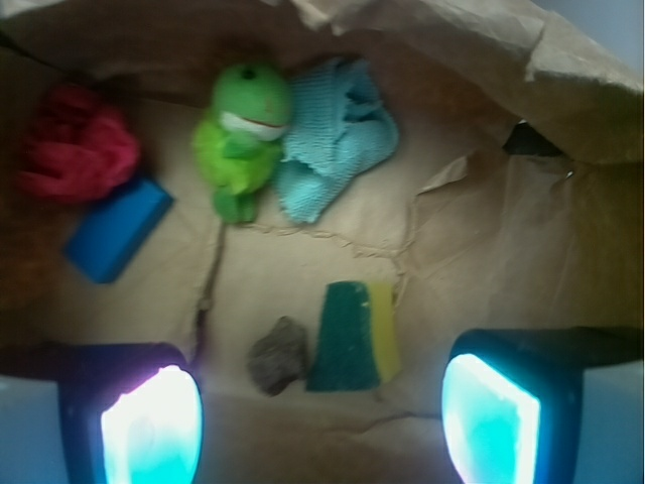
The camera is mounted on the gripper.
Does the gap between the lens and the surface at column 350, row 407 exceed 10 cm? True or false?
True.
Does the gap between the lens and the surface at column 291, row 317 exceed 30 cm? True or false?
False.
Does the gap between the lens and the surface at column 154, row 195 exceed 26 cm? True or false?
False.
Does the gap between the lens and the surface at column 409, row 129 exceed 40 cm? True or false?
False.
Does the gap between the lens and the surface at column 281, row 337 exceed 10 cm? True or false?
True.
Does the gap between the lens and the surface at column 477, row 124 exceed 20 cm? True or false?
False.
